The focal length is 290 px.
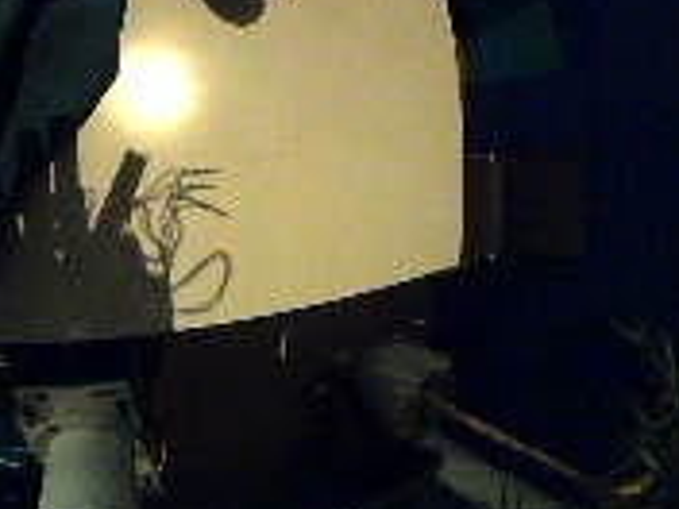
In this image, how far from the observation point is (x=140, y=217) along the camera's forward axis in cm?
18.9

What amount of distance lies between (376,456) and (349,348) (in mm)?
797

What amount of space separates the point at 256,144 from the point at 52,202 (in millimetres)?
177

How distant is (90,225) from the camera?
166mm

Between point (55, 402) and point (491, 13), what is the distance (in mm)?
1852

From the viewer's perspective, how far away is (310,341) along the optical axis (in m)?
1.561

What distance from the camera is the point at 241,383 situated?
4.475ft

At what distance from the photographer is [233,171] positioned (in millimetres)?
227

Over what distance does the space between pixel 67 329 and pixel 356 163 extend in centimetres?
31.6

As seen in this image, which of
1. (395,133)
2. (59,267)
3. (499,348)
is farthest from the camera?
(499,348)

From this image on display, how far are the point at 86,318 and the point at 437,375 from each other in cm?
151.5

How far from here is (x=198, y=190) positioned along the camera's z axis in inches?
8.36

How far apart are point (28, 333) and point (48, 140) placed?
15.7 cm

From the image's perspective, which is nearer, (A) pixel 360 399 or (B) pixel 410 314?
(A) pixel 360 399

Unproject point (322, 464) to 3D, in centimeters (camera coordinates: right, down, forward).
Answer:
(-5.3, 143.9, 177.5)

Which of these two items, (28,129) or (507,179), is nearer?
(28,129)

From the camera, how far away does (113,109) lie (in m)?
0.158

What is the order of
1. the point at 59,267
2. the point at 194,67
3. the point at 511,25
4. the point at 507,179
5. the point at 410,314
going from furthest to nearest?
the point at 410,314, the point at 507,179, the point at 511,25, the point at 194,67, the point at 59,267

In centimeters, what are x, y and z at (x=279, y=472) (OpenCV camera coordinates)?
(-31.1, 142.8, 163.2)

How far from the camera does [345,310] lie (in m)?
1.670

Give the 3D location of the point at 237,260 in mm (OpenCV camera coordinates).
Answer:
(-88, 6, 244)

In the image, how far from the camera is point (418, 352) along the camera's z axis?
154.4cm

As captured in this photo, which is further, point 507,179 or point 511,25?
point 507,179
